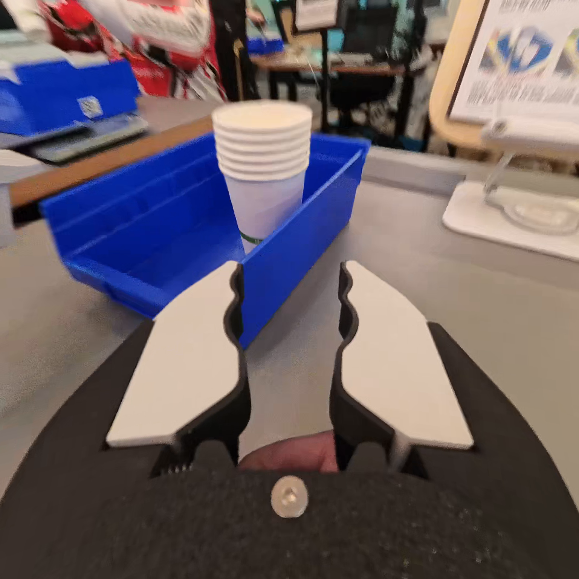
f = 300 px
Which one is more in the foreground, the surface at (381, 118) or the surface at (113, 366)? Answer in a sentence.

Comparing the surface at (381, 118) with the surface at (113, 366), the nearer to the camera is the surface at (113, 366).

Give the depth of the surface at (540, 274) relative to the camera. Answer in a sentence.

The distance from the camera to the surface at (540, 274) is 333 mm.

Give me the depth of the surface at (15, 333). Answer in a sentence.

The distance between the lens and the surface at (15, 333) is 295 mm.

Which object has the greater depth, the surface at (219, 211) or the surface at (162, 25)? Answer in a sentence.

Ranking the surface at (219, 211) and the surface at (162, 25) by depth, the farther comes out as the surface at (162, 25).

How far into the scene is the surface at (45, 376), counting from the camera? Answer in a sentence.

The camera is separated from the surface at (45, 376) by 259 mm.

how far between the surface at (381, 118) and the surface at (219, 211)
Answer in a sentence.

The distance from the surface at (381, 118) to the surface at (219, 211) is 2993 mm.

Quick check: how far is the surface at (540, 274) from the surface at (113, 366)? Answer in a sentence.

The direct distance between the surface at (540, 274) and the surface at (113, 366) works out to 414 mm.

